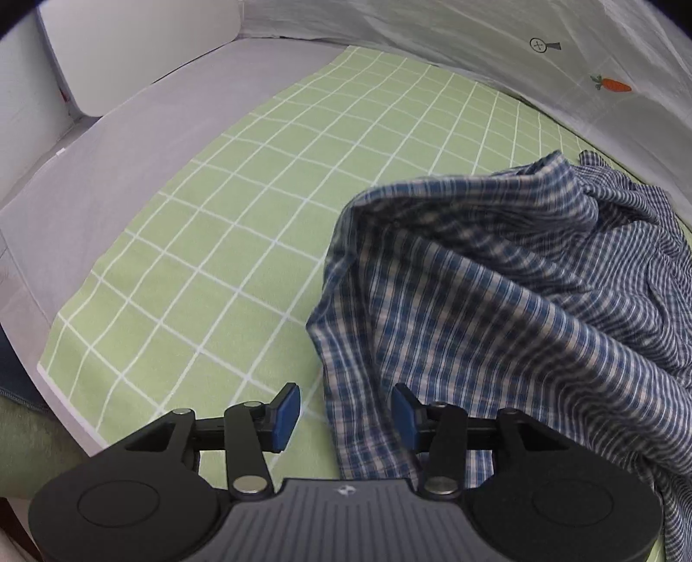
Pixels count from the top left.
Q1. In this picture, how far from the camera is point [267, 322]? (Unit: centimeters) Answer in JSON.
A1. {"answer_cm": 22.1}

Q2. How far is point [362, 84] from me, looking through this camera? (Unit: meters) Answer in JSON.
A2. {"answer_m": 0.358}

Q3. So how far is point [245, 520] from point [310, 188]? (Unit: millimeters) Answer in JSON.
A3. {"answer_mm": 270}

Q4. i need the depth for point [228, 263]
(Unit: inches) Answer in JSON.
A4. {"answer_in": 9.4}

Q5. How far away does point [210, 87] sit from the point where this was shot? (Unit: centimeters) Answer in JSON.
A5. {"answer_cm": 35.6}

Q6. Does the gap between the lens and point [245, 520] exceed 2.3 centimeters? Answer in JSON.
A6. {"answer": true}

